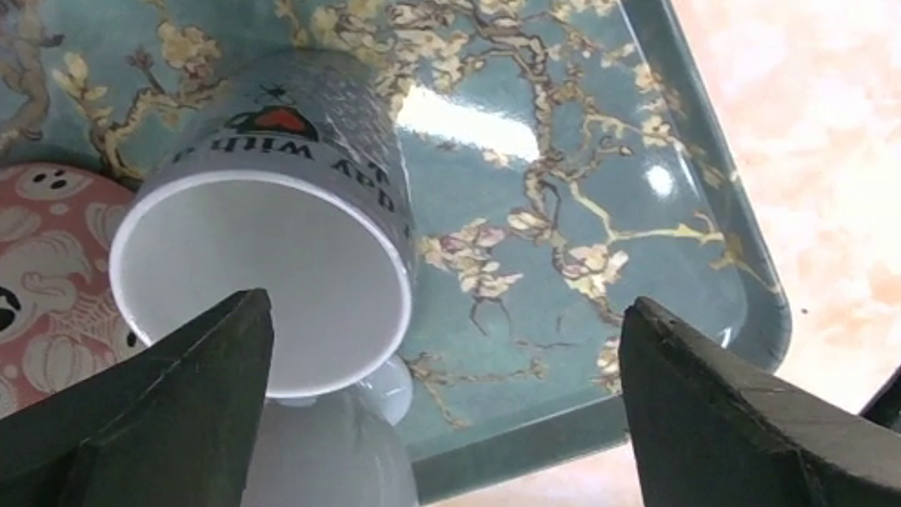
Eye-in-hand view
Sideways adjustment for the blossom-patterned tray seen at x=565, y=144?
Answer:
My estimate is 41 millimeters right.
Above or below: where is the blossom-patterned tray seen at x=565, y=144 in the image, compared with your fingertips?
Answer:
The blossom-patterned tray seen at x=565, y=144 appears above the fingertips in the image.
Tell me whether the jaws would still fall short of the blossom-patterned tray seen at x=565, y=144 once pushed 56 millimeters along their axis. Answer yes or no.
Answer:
yes
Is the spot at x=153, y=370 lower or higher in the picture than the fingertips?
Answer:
The spot at x=153, y=370 is lower in the picture.
